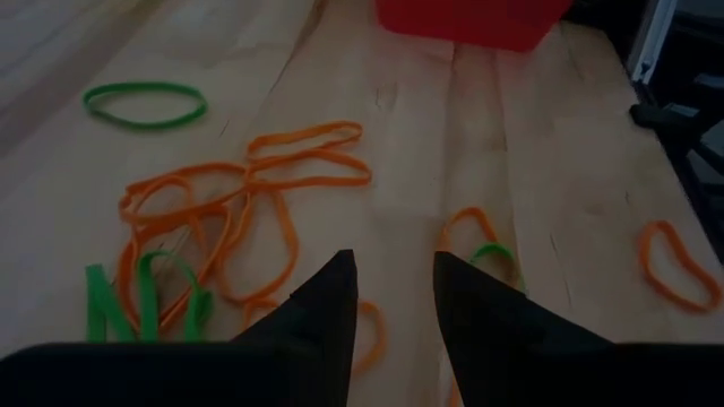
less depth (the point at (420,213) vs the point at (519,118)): The point at (420,213)
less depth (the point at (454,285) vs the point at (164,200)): The point at (454,285)
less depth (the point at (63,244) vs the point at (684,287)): The point at (63,244)
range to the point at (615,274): 8.9 inches
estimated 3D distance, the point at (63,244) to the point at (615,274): 12.1 inches
